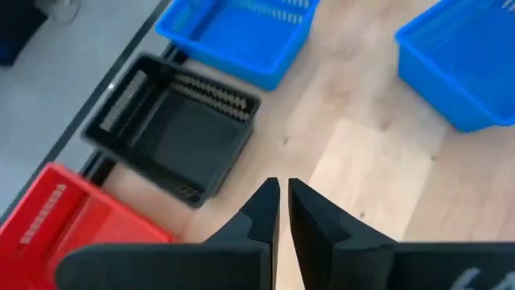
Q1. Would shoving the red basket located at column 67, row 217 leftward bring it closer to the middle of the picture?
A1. no

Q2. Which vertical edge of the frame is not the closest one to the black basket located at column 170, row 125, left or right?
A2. right

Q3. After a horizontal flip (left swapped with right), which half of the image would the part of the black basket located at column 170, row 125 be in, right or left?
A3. right

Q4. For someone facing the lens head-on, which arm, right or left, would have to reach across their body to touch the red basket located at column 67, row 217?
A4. left

